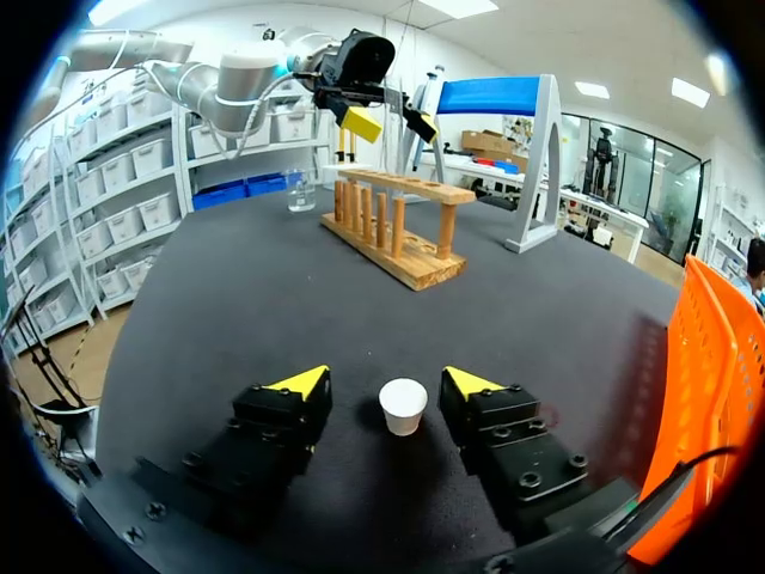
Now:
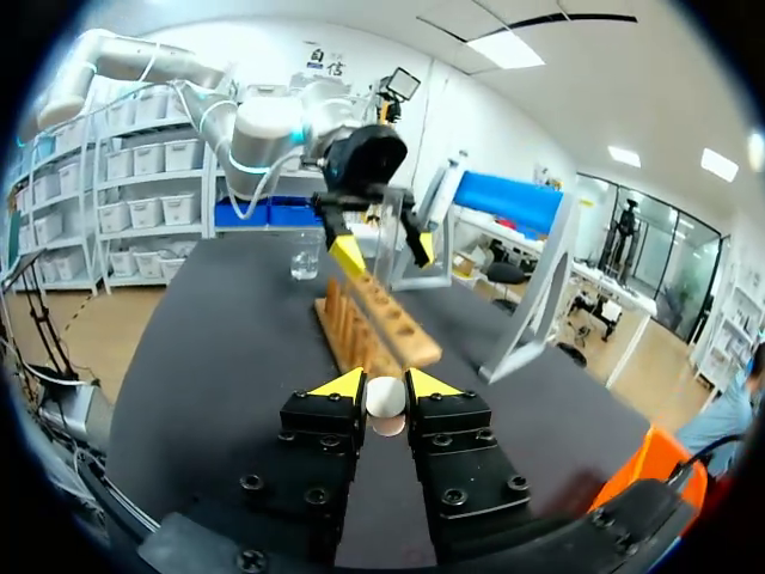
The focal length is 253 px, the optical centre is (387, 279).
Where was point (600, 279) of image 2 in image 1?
[587, 199]
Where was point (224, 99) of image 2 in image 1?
[197, 64]
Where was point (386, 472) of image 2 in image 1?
[457, 333]
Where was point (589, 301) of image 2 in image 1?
[579, 229]
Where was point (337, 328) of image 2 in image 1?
[354, 223]
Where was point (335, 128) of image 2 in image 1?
[322, 49]
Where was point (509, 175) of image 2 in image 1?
[479, 119]
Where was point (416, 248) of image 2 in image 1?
[419, 126]
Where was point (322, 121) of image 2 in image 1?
[305, 50]
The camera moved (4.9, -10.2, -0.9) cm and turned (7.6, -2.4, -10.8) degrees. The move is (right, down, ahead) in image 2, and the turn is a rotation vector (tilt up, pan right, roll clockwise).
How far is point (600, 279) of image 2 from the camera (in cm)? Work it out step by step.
In image 1: (587, 199)
Lens distortion: too large to triangulate
Depth: about 124.1 cm
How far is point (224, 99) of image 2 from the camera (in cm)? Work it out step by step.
In image 1: (197, 64)
Lens distortion: too large to triangulate
Depth: about 34.8 cm
